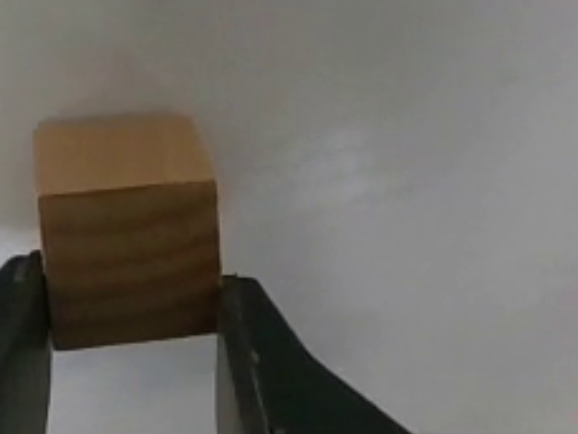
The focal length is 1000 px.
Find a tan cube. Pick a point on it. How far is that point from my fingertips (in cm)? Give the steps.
Where the fingertips would meet: at (133, 289), depth ≈ 14.9 cm
Tan cube: at (127, 182), depth ≈ 13.3 cm
Ahead = object depth - fingertip depth = 13.3 - 14.9 = -1.6 cm
Right of the fingertips ≈ 0.0 cm
Down from the fingertips ≈ -1.6 cm
Total distance = sqrt(ahead^2 + right^2 + down^2) = sqrt((-1.6)^2 + 0.0^2 + (-1.6)^2) = 2.3 cm
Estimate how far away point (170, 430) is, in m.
0.183
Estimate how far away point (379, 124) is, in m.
0.164
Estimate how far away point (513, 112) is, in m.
0.168
